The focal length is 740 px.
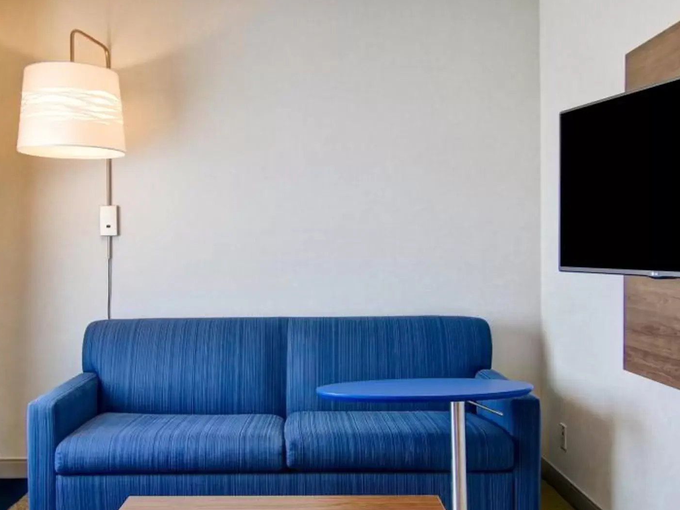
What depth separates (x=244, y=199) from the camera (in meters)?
3.73

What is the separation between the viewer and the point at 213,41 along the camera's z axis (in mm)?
3737

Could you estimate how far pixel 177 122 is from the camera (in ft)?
12.2

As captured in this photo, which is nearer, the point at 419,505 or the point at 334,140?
the point at 419,505

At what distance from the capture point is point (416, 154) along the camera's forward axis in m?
3.77

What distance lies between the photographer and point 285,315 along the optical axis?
3.72 meters

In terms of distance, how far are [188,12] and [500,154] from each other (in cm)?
174

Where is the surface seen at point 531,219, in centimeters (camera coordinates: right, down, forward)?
(97, -18, 379)

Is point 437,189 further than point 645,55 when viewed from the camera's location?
Yes

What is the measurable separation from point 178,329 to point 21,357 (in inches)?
36.6

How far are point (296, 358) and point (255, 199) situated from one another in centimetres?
85

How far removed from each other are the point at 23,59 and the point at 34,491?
218cm

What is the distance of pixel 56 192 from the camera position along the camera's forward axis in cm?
369

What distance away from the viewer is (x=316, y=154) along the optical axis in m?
3.75

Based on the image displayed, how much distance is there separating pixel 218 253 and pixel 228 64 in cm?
96

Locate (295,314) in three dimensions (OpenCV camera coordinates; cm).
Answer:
(-23, 31, 374)

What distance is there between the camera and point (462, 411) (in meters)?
2.51

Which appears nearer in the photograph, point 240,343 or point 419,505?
point 419,505

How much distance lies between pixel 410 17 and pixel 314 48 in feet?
1.68

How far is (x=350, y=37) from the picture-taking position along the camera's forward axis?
3764 mm

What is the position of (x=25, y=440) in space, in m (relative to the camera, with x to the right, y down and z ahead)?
(-1.67, 0.98, 3.78)
